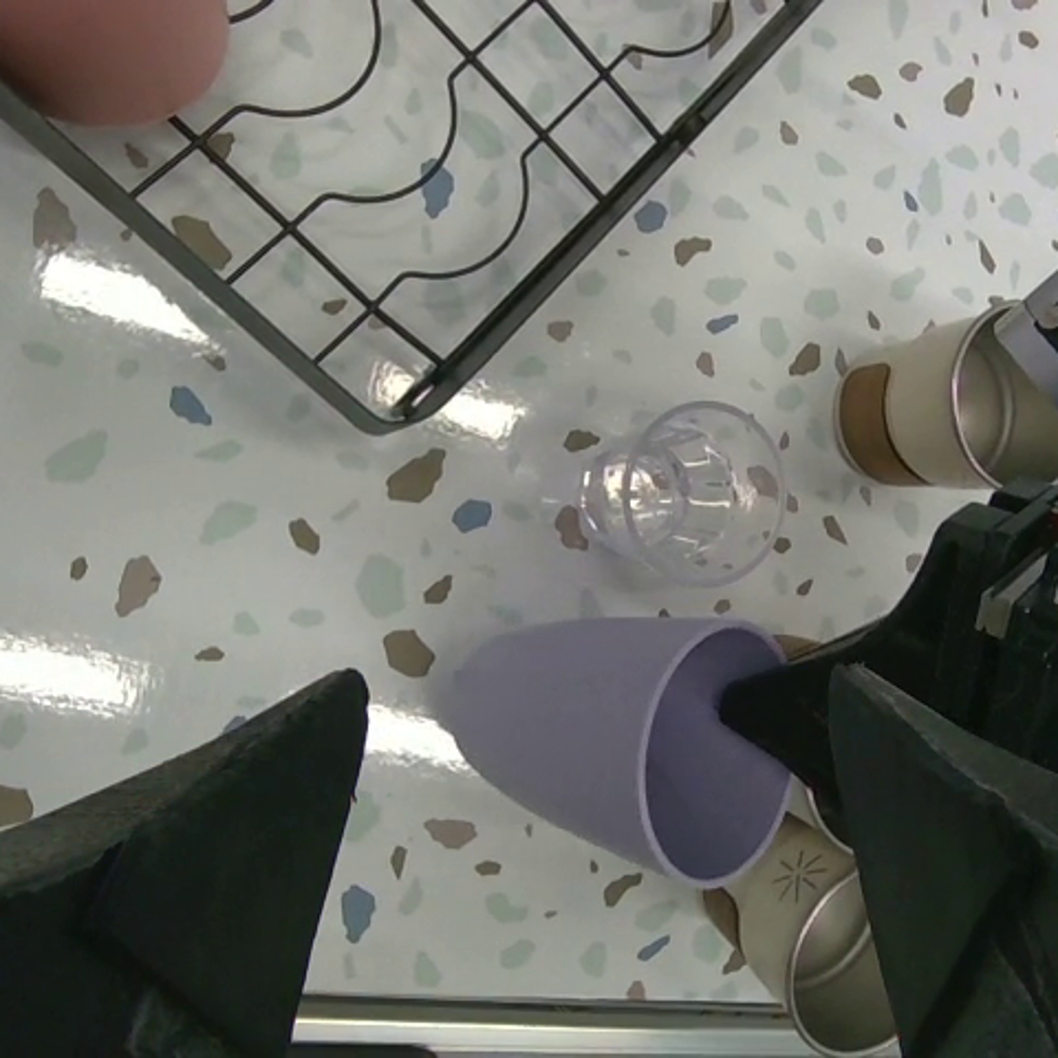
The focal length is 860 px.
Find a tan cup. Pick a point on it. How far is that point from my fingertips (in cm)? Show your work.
Where the fingertips would meet: pixel (599, 678), depth ~ 14.8 cm
Tan cup: pixel (937, 408), depth ~ 33.2 cm
Forward = object depth - fingertip depth = 33.2 - 14.8 = 18.4 cm
Right of the fingertips ~ 12.1 cm
Down from the fingertips ~ -7.4 cm
Total distance = sqrt(forward**2 + right**2 + down**2) = sqrt(18.4**2 + 12.1**2 + (-7.4)**2) = 23.2 cm
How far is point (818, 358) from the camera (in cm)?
39.6
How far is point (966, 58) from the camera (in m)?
0.425
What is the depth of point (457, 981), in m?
0.339
